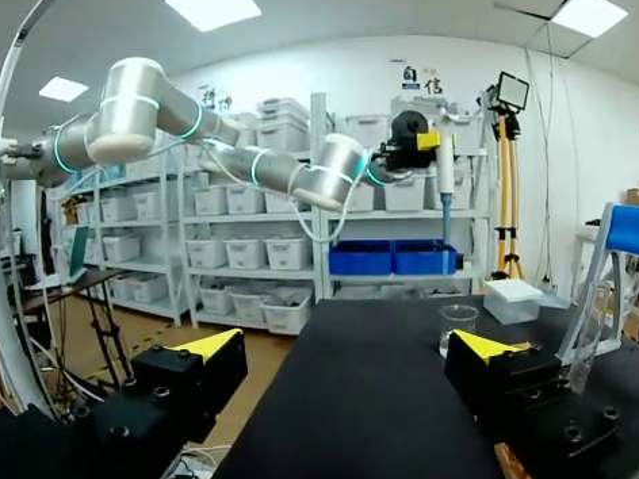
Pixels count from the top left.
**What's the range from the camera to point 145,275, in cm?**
268 cm

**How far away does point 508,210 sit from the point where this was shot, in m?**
1.85 m

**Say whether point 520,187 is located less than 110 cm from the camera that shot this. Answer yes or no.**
no

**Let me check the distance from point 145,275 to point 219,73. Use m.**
2.28 m

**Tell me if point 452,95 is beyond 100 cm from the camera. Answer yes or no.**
yes

